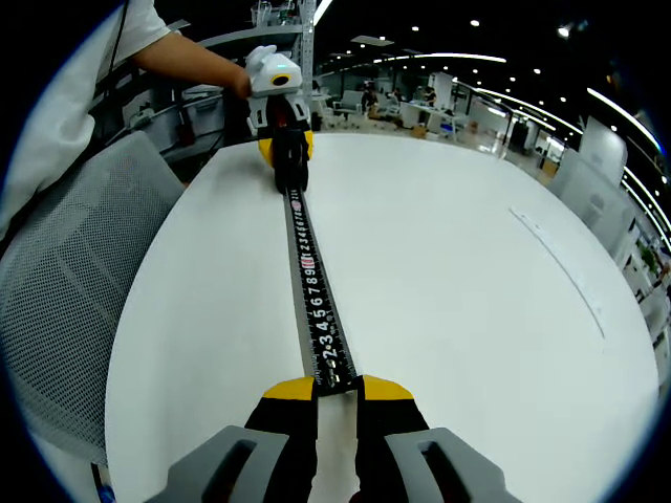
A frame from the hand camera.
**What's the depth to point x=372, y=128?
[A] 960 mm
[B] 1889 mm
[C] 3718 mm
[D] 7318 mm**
C

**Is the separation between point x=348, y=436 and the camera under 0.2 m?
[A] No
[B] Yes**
B

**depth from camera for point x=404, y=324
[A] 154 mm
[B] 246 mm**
A

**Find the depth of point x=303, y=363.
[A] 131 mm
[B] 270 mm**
A

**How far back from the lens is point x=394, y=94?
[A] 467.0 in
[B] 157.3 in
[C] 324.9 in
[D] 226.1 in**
B

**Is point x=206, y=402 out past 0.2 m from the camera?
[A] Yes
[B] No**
B

